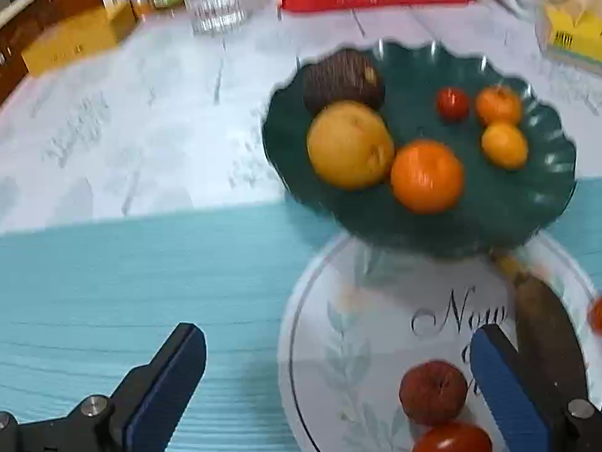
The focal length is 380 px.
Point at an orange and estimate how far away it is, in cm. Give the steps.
Pixel: (426, 173)
Endpoints: (390, 176), (463, 176)
Apparent size = 463 - 390 = 73 px
True size ≈ 4.5 cm
Distance from the camera = focal length · true size / apparent size = 380 · 4.5 / 73 = 23.4 cm
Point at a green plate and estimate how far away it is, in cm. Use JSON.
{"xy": [501, 209], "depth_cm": 23.6}
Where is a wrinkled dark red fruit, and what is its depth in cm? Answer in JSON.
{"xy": [433, 387], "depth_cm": 15.7}
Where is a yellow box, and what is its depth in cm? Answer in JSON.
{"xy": [94, 31], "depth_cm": 41.6}
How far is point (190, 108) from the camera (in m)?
0.33
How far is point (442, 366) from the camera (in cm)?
16.6
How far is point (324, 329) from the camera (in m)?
0.20
